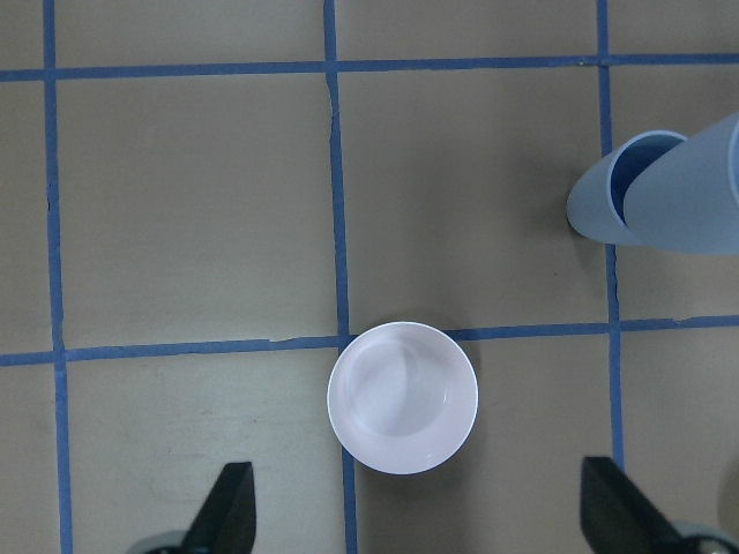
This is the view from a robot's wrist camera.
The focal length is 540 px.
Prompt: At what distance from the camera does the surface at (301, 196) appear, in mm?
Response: ~464 millimeters

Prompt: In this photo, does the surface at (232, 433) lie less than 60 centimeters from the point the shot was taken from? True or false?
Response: True

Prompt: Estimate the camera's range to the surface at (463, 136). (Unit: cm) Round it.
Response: ~47 centimeters

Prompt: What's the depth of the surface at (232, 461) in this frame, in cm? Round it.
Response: ~46 centimeters

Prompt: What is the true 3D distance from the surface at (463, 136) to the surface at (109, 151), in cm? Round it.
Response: ~30 centimeters

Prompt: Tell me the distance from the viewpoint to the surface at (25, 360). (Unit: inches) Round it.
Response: ~18 inches

